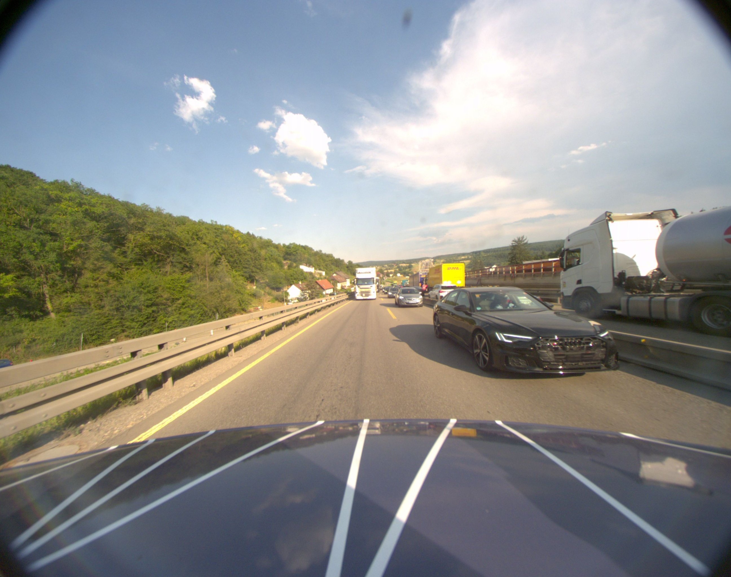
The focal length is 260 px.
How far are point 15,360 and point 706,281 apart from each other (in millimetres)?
54413

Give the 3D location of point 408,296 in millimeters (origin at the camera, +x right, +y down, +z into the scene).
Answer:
(3055, 367, 18786)

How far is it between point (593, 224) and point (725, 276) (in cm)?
397

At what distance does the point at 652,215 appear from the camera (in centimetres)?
930

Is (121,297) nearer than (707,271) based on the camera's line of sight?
No

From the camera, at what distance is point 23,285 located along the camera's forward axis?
3708cm

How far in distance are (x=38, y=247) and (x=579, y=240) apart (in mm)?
61020

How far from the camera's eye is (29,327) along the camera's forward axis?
3645 cm

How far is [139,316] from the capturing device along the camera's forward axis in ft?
140

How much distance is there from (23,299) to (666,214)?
66.9 meters

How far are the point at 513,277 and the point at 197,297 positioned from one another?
56014 millimetres

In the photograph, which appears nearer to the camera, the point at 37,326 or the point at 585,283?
the point at 585,283

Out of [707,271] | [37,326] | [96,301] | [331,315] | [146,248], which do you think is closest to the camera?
[707,271]

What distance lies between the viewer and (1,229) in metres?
32.6

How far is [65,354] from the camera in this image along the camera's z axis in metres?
35.2

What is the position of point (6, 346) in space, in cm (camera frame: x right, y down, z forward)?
(-4476, 685, 3188)

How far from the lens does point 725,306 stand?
6081 millimetres

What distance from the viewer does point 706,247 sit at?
6.56m

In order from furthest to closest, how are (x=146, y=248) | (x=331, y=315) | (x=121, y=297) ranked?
(x=146, y=248) → (x=121, y=297) → (x=331, y=315)

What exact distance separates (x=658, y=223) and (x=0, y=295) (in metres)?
67.3

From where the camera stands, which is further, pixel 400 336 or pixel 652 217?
pixel 652 217

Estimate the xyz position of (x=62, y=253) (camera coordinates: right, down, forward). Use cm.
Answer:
(-4550, -562, 3838)

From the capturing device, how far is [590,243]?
9726mm
